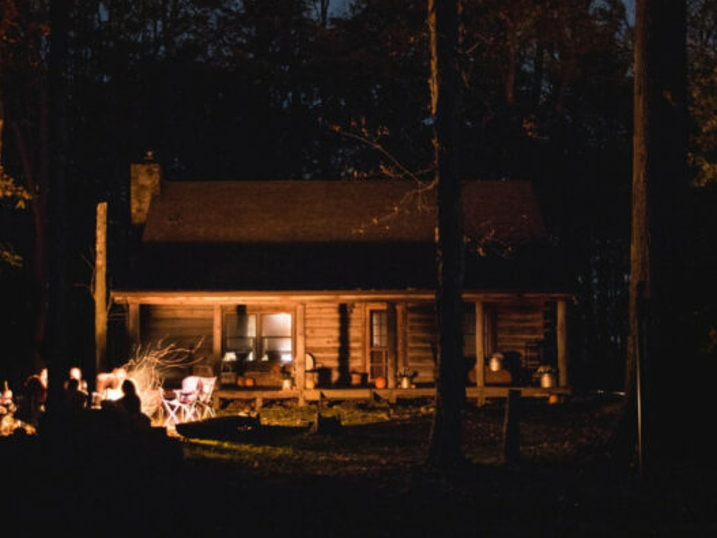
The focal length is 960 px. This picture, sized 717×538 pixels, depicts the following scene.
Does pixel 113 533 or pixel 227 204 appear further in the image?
pixel 227 204

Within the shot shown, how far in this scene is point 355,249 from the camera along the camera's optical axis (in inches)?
950

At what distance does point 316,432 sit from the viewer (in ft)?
55.6

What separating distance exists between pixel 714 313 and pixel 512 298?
9312 mm

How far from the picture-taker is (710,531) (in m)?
9.09

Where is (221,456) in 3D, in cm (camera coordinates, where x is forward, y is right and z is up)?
(1382, -197, -269)

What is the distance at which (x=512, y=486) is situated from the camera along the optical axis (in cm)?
1125

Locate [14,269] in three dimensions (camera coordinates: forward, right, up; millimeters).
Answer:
(32379, -11598, 0)

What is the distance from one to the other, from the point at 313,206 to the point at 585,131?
1475cm

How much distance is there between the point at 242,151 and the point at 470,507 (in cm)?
2771

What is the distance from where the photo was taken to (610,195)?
35257 millimetres

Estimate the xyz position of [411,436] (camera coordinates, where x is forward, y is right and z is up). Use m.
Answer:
(16.71, 0.92, -2.90)

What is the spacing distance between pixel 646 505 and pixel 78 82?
26737 millimetres

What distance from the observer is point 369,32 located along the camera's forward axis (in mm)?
34668

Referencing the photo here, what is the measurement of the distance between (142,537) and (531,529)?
3.60 m

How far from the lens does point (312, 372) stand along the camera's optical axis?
23.4 metres

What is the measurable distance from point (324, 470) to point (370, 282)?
32.7 ft

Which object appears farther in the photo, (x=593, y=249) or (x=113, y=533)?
(x=593, y=249)

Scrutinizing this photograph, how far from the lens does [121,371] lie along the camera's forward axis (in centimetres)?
1750

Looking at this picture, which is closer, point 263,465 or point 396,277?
point 263,465

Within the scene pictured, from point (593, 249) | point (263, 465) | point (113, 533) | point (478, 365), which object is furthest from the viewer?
point (593, 249)

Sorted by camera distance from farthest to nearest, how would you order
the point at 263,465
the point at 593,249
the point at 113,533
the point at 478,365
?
the point at 593,249 > the point at 478,365 > the point at 263,465 > the point at 113,533

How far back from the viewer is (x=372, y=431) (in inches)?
688
